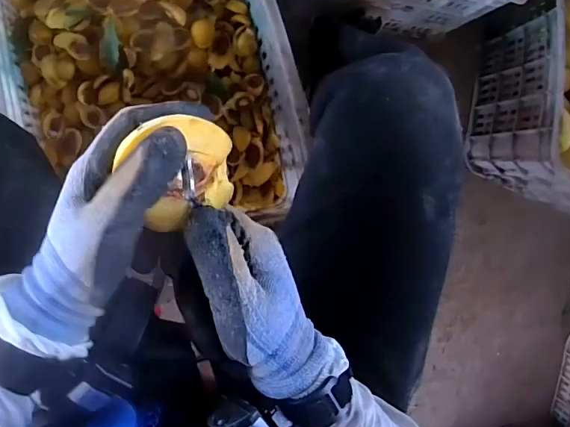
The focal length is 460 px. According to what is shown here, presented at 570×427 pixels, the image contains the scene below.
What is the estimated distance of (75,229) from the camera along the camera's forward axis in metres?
0.218

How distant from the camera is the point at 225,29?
555 millimetres

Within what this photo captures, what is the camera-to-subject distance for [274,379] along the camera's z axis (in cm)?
27.4

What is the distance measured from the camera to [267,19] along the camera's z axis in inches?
19.79

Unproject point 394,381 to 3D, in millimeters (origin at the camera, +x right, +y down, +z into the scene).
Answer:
(101, 135, 361)

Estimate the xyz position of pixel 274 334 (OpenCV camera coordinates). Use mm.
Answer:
(-3, 69, 260)

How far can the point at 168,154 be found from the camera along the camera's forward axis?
0.217m

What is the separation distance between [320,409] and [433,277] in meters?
0.144

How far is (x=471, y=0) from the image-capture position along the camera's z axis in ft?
2.064

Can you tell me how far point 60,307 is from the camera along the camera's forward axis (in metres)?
0.231

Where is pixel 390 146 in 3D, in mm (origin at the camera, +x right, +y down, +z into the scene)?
(79, -47, 327)

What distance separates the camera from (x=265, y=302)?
10.08 inches

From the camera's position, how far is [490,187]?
0.878m
